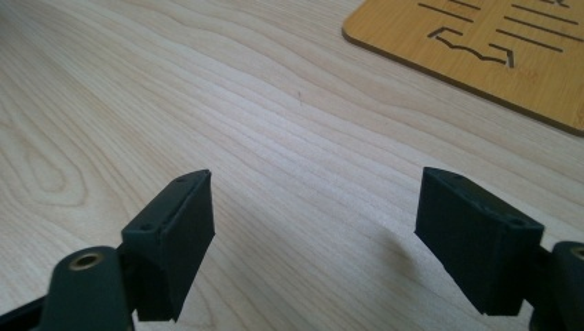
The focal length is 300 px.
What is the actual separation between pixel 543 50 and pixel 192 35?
0.652 feet

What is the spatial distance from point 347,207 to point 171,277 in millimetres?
74

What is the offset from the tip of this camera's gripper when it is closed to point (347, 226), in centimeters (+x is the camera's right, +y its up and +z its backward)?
(1.3, -1.7, -0.5)

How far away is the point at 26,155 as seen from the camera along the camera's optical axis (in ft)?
0.454

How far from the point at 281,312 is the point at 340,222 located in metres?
0.039

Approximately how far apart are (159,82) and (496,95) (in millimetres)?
173

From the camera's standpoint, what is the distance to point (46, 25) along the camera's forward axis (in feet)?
0.626

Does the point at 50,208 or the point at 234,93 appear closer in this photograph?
the point at 50,208

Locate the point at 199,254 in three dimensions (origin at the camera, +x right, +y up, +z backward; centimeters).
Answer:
(-2.5, -2.4, -8.2)

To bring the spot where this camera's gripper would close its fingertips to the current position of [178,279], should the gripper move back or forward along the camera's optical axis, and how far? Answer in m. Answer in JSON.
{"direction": "back", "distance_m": 0.043}

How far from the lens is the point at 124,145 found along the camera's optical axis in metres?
0.140

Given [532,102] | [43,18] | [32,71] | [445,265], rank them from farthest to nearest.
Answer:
[43,18] > [32,71] > [532,102] > [445,265]

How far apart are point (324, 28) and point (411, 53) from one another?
54 mm

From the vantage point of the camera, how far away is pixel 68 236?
118 mm

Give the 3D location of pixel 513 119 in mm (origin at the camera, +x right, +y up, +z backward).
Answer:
(106, 22, -142)

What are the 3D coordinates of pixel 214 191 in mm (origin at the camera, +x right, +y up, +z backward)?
(-33, -11, -127)

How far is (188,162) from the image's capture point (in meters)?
0.134

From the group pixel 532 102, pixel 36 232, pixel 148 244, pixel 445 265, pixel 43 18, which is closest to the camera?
pixel 148 244

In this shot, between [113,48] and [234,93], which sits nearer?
[234,93]

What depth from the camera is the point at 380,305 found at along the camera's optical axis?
102 mm

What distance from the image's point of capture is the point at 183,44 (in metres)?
0.177

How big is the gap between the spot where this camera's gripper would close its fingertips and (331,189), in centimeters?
1.5

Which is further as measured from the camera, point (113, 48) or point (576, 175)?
point (113, 48)

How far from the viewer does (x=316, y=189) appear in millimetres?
125

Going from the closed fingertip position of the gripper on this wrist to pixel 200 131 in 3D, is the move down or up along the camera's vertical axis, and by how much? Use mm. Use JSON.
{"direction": "up", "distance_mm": 23}

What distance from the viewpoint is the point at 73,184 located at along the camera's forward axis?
0.130 meters

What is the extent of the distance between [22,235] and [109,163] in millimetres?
41
